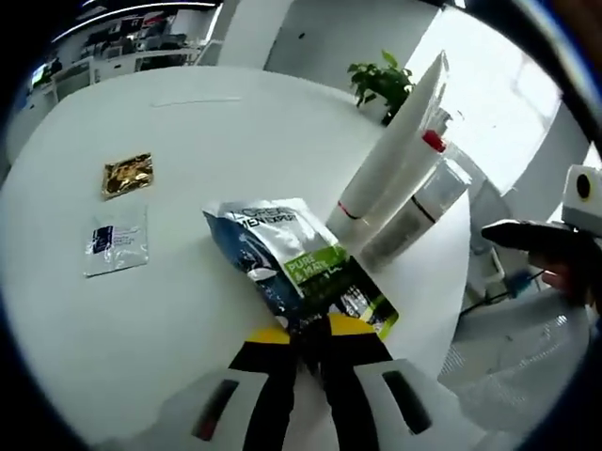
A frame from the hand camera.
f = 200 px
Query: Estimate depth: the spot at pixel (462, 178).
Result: That's 10.6 cm.
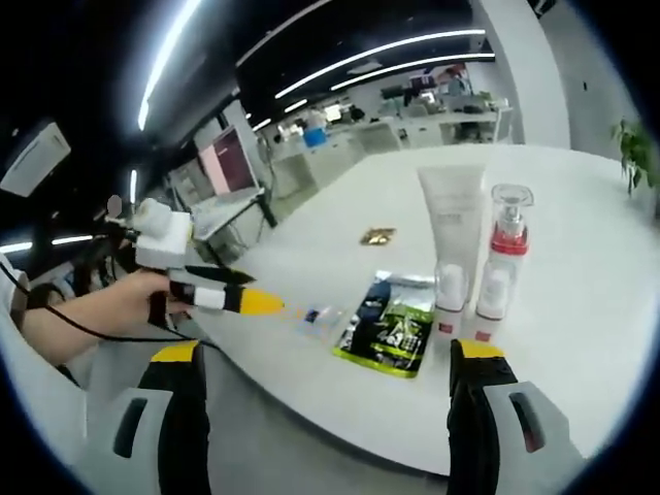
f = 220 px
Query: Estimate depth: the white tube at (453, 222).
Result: That's 17.2 cm.
